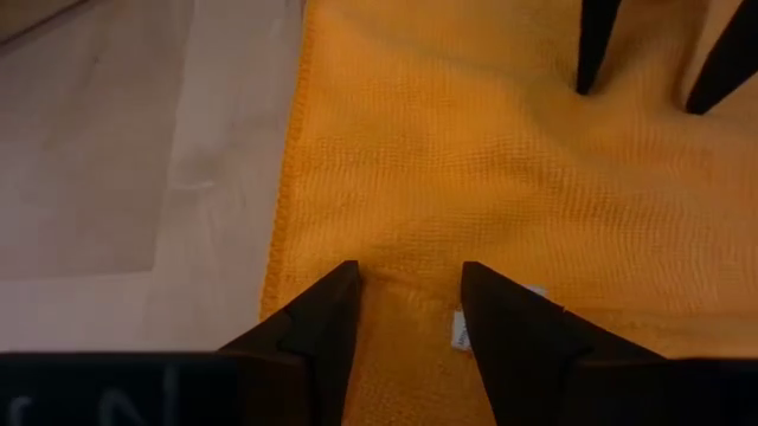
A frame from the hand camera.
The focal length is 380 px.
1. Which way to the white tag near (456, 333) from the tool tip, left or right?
right
